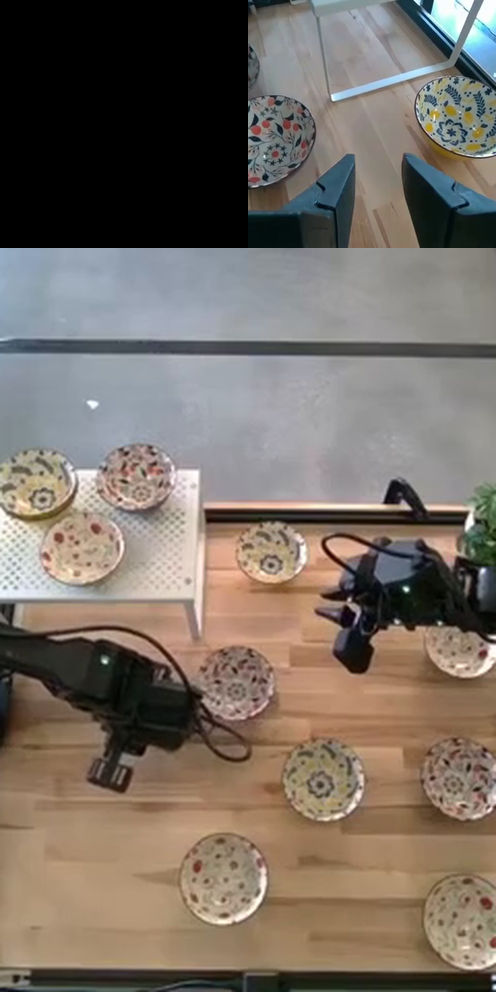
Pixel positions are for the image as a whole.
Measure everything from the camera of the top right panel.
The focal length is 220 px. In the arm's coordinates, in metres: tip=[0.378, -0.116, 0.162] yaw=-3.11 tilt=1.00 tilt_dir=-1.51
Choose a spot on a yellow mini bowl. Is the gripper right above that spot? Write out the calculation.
Yellow mini bowl: at (464, 122)
Where the gripper would land: (375, 233)
Error right in the image ≈ 0.128 m
Error up in the image ≈ 0.138 m
Image right, in the arm's axes = (cos(yaw), sin(yaw)) = (cos(-3.11), sin(-3.11)) = (-1.000, -0.032)
Image up, in the arm's axes = (-sin(yaw), cos(yaw)) = (0.032, -1.000)
Move = error right × image right + error up × image up = 0.128 × (-1.000, -0.032) + 0.138 × (0.032, -1.000) = (-0.124, -0.142) m
Target = tip + move = (0.378, -0.116) + (-0.124, -0.142) = (0.254, -0.258) m
Distance to move = √((-0.124)² + (-0.142)²) = 0.189 m
Lined up (within 0.02 m)? 0.189 ≥ 0.02, so no
